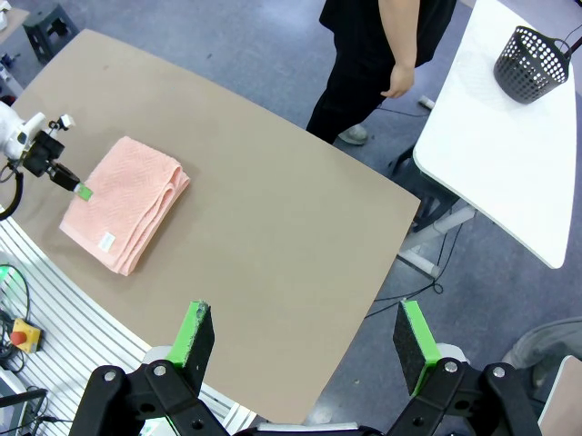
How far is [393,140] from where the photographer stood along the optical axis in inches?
72.22

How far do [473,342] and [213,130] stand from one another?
1.692 meters

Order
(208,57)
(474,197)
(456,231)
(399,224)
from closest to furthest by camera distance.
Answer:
(399,224) → (474,197) → (456,231) → (208,57)

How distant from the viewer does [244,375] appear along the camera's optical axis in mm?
610

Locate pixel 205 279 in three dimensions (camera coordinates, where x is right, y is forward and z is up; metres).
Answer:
(-0.180, 0.654, -0.114)

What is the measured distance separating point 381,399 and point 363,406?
3.96 inches

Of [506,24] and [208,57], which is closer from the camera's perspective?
[506,24]

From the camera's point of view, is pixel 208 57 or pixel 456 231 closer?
pixel 456 231

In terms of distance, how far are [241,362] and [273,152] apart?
1.532ft

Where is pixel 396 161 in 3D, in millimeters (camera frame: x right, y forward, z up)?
(581, 1763, 352)

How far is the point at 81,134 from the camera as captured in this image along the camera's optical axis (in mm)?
713

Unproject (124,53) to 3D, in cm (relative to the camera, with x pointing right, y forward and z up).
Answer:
(-50.1, 79.4, 50.8)

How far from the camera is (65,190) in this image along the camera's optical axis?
0.671 m

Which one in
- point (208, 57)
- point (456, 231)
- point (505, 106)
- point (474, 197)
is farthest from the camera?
point (208, 57)

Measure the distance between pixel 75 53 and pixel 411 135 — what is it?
1.782 metres

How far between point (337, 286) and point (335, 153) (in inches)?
12.22

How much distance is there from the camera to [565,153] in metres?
0.879

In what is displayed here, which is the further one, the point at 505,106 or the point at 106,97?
the point at 505,106

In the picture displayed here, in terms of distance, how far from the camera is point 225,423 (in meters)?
0.695

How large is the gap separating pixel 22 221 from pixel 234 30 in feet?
6.121

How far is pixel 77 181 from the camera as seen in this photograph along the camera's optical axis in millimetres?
575

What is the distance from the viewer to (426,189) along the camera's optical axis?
138.1 cm

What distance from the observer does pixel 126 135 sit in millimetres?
669
